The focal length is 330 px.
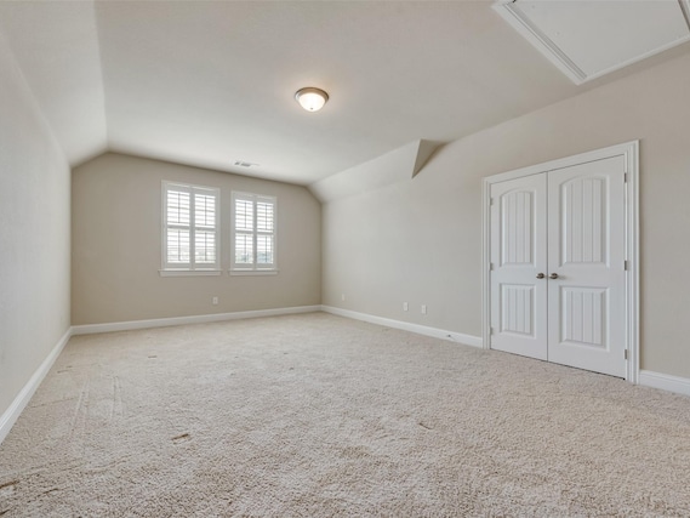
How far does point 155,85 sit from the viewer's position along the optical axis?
2918mm

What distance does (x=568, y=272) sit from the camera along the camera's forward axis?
328 centimetres

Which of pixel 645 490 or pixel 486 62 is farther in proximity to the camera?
pixel 486 62

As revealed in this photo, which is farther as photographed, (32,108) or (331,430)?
(32,108)

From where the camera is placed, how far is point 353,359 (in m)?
3.49

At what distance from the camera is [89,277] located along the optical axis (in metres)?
4.63

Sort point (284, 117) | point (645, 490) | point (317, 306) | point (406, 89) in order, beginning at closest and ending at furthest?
point (645, 490), point (406, 89), point (284, 117), point (317, 306)

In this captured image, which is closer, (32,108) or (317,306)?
(32,108)

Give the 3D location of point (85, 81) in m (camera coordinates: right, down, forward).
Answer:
(-2.17, -1.48, 2.71)

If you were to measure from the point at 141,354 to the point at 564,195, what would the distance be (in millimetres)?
4802

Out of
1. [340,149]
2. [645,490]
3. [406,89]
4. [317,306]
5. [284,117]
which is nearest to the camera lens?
[645,490]

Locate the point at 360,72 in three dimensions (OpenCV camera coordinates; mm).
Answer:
(133, -1577, 2756)

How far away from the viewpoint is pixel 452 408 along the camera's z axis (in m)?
2.32

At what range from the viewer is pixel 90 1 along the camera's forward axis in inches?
76.3

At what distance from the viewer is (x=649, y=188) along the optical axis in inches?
110

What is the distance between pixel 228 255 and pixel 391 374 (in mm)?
3953

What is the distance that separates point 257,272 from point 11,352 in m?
4.12

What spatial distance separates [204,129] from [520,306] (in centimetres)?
422

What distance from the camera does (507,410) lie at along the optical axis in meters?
2.29

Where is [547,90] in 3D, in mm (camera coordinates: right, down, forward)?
(1882, -1566, 3049)

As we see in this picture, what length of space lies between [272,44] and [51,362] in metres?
3.60

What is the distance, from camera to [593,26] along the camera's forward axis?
2.24 metres

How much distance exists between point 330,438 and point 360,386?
2.76 ft
